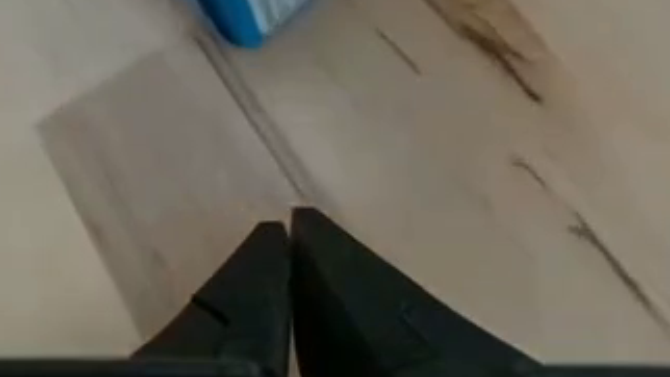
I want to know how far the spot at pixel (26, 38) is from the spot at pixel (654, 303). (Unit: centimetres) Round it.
12
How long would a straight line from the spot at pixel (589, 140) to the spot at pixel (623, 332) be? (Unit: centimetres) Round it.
3
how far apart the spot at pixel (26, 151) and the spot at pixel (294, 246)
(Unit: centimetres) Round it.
7
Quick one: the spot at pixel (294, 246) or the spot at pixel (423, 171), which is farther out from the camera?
spot at pixel (423, 171)
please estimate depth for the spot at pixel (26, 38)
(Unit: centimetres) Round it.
13
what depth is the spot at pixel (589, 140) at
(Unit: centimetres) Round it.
12
